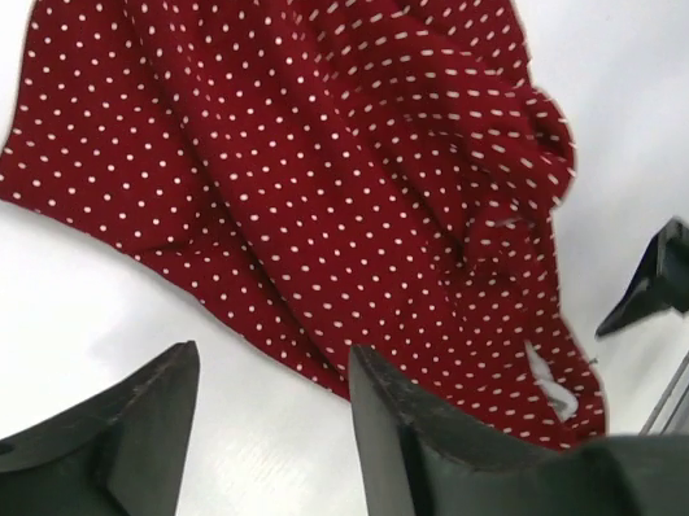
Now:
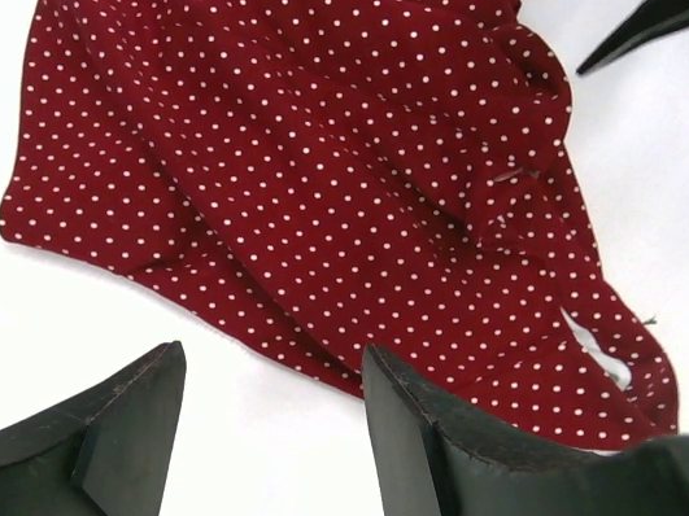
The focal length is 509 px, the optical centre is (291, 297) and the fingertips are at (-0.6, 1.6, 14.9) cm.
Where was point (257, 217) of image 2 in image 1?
[286, 213]
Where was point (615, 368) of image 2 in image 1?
[562, 398]
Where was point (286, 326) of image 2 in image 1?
[291, 325]
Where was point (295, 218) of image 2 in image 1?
[322, 219]
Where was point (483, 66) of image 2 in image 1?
[504, 117]
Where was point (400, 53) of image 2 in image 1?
[433, 85]
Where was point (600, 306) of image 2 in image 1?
[556, 343]
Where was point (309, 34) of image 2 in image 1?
[352, 44]
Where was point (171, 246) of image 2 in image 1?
[185, 231]
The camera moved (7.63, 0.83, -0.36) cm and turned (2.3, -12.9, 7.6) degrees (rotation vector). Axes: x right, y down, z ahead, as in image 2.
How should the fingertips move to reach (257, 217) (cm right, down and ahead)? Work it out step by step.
Match in image 1: (286, 213)
Lens distortion: small
Without the rotation = (286, 213) rotated by (-2.3, 12.9, -7.6) degrees = (392, 226)
Parallax in x = 392 − 257 = 135 px
Pixels from centre = 392 − 291 = 101 px
Depth = (focal length × move right − pixels from centre × move ahead) ÷ parallax = (509 × 7.63 − 101 × (-0.36)) ÷ 135 = (3883.67 − (-36.36)) ÷ 135 = 3920.03 ÷ 135 = 29.0 cm
Right of the camera = (x − centre x) × depth ÷ focal length = (257 − 291) × 29.0 ÷ 509 = -1.9 cm
Down from the camera = (y − centre y) × depth ÷ focal length = (217 − 297) × 29.0 ÷ 509 = -4.6 cm
Offset = (right, down, depth) − fingertips = (-1.9, -4.6, 29.0) − (-0.6, 1.6, 14.9) = (-1.3, -6.2, 14.1) cm
If I closed now, would that point be between the fingertips? no
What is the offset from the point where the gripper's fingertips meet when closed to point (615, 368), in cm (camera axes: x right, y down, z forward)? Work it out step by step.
Match in image 1: (562, 398)
Lens distortion: small
Without the rotation = (562, 398) rotated by (-2.3, 12.9, -7.6) degrees = (751, 387)
Parallax in x = 751 − 615 = 136 px
Pixels from centre = 751 − 291 = 460 px
Depth = (focal length × move right − pixels from centre × move ahead) ÷ parallax = (509 × 7.63 − 460 × (-0.36)) ÷ 136 = (3883.67 − (-165.6)) ÷ 136 = 4049.27 ÷ 136 = 29.8 cm
Right of the camera ≈ 19.2 cm
Down from the camera ≈ 4.2 cm
Offset = (right, down, depth) − fingertips = (19.2, 4.2, 29.8) − (-0.6, 1.6, 14.9) = (19.8, 2.6, 14.9) cm
If I closed now, would that point be between the fingertips? no
